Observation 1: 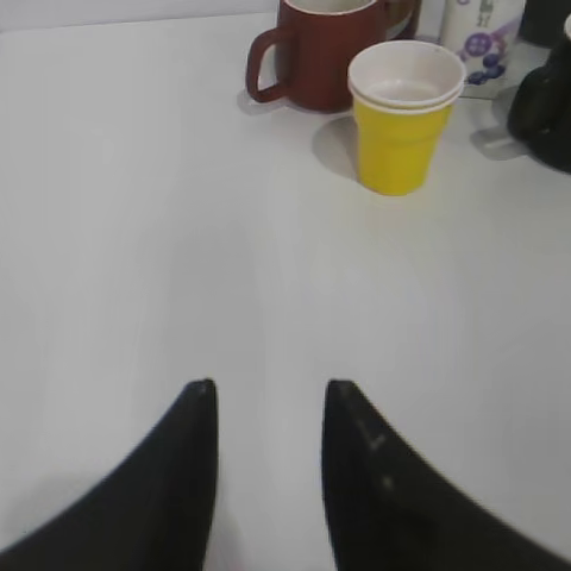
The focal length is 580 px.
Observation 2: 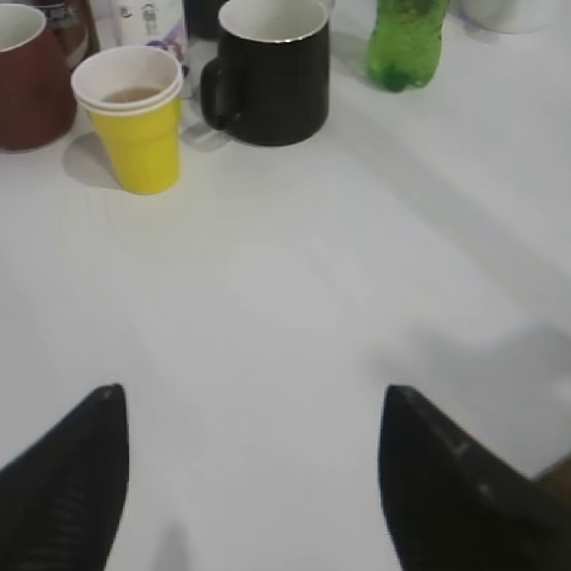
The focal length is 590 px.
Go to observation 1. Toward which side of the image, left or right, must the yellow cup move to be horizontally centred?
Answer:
left
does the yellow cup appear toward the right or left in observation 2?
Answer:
left
